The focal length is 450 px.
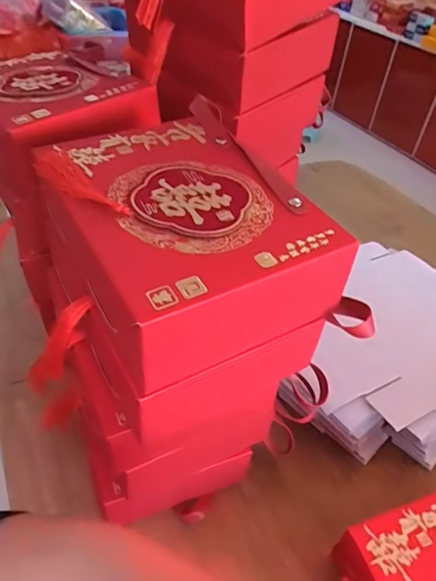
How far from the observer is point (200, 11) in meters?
0.43

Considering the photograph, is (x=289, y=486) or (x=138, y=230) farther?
(x=289, y=486)

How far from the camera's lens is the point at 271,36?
390 millimetres

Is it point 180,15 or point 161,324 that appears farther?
point 180,15

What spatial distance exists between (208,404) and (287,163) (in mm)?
391

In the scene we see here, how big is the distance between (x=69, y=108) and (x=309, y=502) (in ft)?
1.35

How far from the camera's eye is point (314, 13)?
0.41 meters

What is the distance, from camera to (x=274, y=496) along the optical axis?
0.43m

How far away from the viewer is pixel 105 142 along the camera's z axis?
1.018 ft

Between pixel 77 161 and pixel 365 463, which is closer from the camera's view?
pixel 77 161

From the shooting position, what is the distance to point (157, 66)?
0.44 meters

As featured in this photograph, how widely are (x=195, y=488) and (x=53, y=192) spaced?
280mm

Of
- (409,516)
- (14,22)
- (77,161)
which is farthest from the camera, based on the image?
(14,22)

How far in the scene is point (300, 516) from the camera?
42.2 centimetres

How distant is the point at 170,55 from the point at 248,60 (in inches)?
4.07

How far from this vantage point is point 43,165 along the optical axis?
28.3 centimetres

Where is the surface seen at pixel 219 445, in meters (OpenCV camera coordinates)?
(0.001, 0.126, 0.366)

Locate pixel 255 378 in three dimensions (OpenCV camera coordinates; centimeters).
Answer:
(2.5, 5.9, 30.3)

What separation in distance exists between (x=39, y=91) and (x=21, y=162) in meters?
0.08

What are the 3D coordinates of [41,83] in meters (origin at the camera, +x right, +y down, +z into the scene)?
(-0.153, -0.180, 0.391)

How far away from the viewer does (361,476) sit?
46.5 centimetres

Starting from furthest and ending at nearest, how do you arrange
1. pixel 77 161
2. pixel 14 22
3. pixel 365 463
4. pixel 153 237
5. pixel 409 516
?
pixel 14 22 → pixel 365 463 → pixel 409 516 → pixel 77 161 → pixel 153 237
